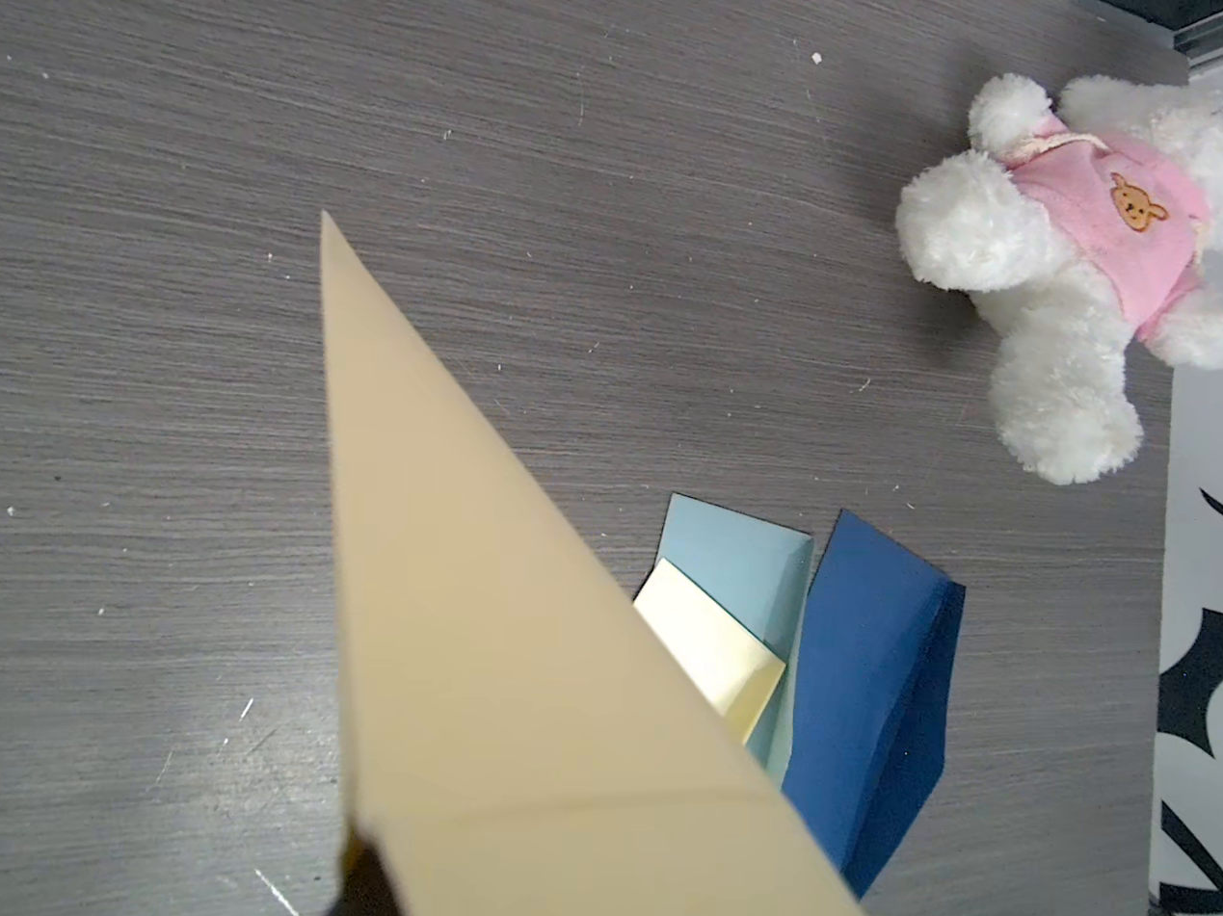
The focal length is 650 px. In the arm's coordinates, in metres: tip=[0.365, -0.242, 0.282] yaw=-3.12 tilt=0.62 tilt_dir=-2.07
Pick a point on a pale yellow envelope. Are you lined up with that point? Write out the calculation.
Pale yellow envelope: at (643, 868)
Where the gripper would land if lowered straight down: (382, 504)
Offset right in the image ~ -0.002 m
Offset up in the image ~ 0.002 m
Image right, in the arm's axes = (cos(yaw), sin(yaw)) = (cos(-3.12), sin(-3.12)) = (-1.000, -0.022)
Image up, in the arm's axes = (-sin(yaw), cos(yaw)) = (0.022, -1.000)
Move = offset right * image right + offset up * image up = -0.002 * (-1.000, -0.022) + 0.002 * (0.022, -1.000) = (0.002, -0.002) m
Goal = tip + move = (0.365, -0.242) + (0.002, -0.002) = (0.367, -0.244) m
Length of the move = sqrt(0.002**2 + (-0.002)**2) = 0.003 m
Lined up (within 0.02 m)? 0.003 < 0.02, so yes
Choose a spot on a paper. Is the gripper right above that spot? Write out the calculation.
Paper: at (720, 655)
Where the gripper would land if lowered straight down: (382, 504)
Offset right in the image ~ 0.206 m
Offset up in the image ~ -0.096 m
Image right, in the arm's axes = (cos(yaw), sin(yaw)) = (cos(-3.12), sin(-3.12)) = (-1.000, -0.022)
Image up, in the arm's axes = (-sin(yaw), cos(yaw)) = (0.022, -1.000)
Move = offset right * image right + offset up * image up = 0.206 * (-1.000, -0.022) + (-0.096) * (0.022, -1.000) = (-0.208, 0.091) m
Goal = tip + move = (0.365, -0.242) + (-0.208, 0.091) = (0.157, -0.151) m
Length of the move = sqrt((-0.208)**2 + 0.091**2) = 0.227 m
Lined up (within 0.02 m)? 0.227 >= 0.02, so no
